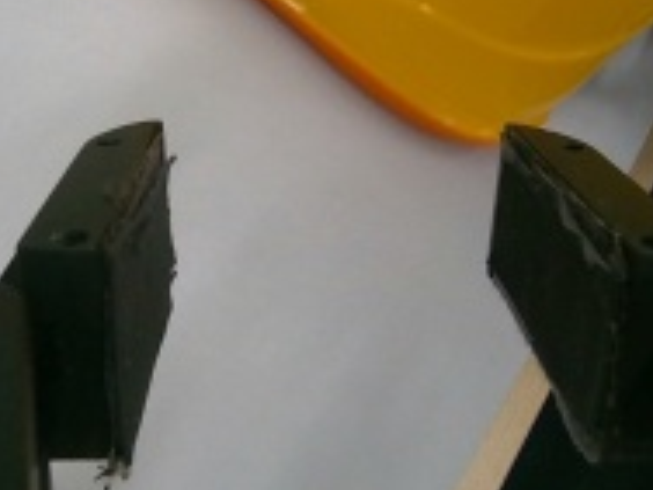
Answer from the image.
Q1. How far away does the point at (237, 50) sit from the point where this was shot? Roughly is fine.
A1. 22 cm

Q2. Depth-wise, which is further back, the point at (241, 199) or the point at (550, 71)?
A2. The point at (550, 71)

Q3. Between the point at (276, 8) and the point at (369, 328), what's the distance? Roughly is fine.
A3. 10 cm

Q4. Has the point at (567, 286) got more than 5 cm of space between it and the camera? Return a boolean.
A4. True

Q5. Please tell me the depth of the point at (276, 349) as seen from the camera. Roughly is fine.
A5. 19 cm

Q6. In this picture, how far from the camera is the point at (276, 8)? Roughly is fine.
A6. 23 cm

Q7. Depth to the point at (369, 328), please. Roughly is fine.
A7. 21 cm

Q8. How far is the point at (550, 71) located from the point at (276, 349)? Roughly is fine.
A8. 12 cm

